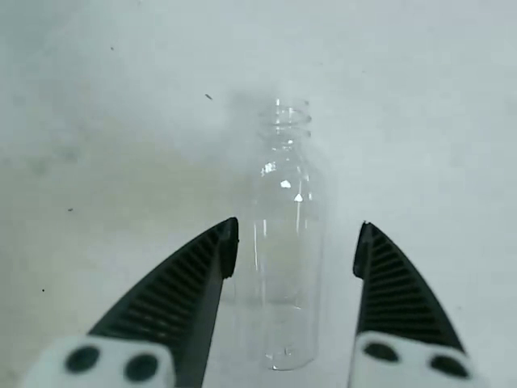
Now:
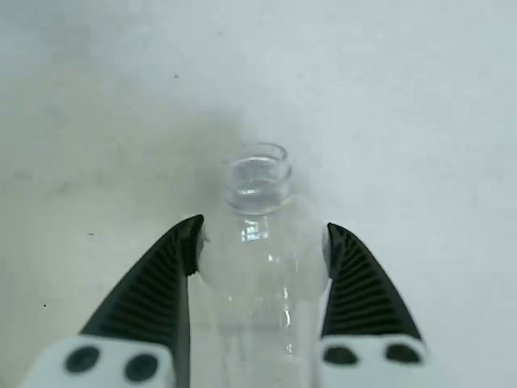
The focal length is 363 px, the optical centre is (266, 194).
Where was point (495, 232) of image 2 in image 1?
[423, 147]
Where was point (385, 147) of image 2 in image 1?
[304, 85]
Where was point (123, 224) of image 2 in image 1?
[97, 201]
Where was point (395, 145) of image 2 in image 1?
[312, 82]
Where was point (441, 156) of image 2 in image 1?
[354, 84]
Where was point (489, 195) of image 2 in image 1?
[407, 112]
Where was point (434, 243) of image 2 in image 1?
[371, 168]
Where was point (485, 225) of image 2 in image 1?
[411, 142]
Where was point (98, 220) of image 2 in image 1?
[76, 201]
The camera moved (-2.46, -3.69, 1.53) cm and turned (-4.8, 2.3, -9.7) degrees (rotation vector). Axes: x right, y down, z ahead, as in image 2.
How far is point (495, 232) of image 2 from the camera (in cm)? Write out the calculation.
Same point in image 1: (423, 147)
Lens distortion: small
Corrected for the turn = (423, 147) rotated by (4.8, -2.3, 9.7) degrees = (416, 143)
Parallax in y = 143 - 232 = -89 px
Pixels from centre = 143 - 194 = -51 px
Depth = (focal length · move down - pixels from centre · move ahead) / parallax = (363 · (-3.69) - (-51) · 1.53) / (-89) = (-1339.47 - (-78.03)) / (-89) = -1261.44 / (-89) = 14.2 cm
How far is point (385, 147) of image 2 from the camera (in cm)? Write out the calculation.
Same point in image 1: (304, 85)
Lens distortion: small
Corrected for the turn = (304, 85) rotated by (4.8, -2.3, 9.7) degrees = (311, 59)
Parallax in y = 59 - 147 = -88 px
Pixels from centre = 59 - 194 = -135 px
Depth = (focal length · move down - pixels from centre · move ahead) / parallax = (363 · (-3.69) - (-135) · 1.53) / (-88) = (-1339.47 - (-206.55)) / (-88) = -1132.92 / (-88) = 12.9 cm
